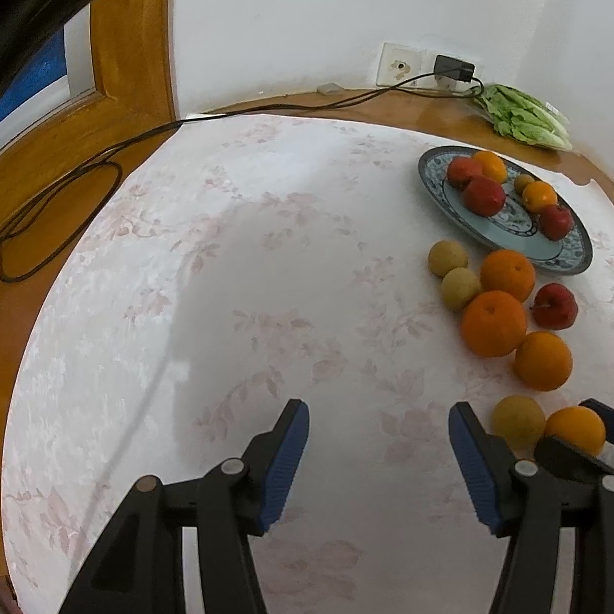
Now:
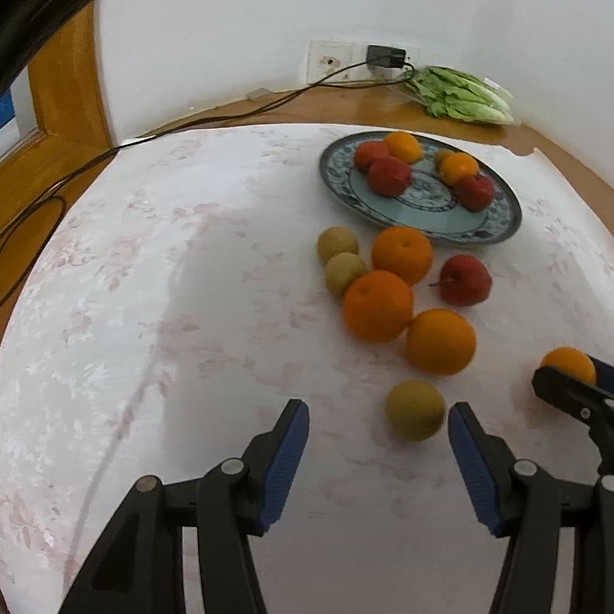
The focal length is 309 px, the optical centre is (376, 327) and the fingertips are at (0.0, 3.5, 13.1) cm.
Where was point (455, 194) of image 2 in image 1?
[535, 221]
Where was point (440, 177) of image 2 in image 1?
[523, 202]
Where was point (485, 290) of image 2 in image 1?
[572, 317]
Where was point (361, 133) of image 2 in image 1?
[448, 147]
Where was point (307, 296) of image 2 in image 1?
[421, 304]
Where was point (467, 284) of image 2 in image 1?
[560, 310]
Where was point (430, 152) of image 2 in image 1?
[510, 175]
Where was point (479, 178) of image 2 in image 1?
[560, 209]
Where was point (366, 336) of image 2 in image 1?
[486, 351]
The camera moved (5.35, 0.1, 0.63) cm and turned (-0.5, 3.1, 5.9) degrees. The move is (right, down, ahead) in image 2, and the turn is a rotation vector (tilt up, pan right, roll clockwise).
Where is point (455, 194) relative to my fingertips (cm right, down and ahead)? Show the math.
In image 1: (535, 221)
Lens distortion: too large to triangulate
Depth: about 25.0 cm
Right of the camera: about 7.1 cm
Down from the camera: about -11.8 cm
Offset = (right, down, depth) - fingertips = (7.1, -11.8, 25.0) - (0.0, 3.5, 13.1) = (7.1, -15.3, 11.9) cm
Between the fingers? no
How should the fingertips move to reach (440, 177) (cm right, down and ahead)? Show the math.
In image 1: (523, 202)
Lens distortion: too large to triangulate
Depth: about 24.8 cm
Right of the camera: about 5.8 cm
Down from the camera: about -13.3 cm
Offset = (right, down, depth) - fingertips = (5.8, -13.3, 24.8) - (0.0, 3.5, 13.1) = (5.8, -16.8, 11.7) cm
Between the fingers? no
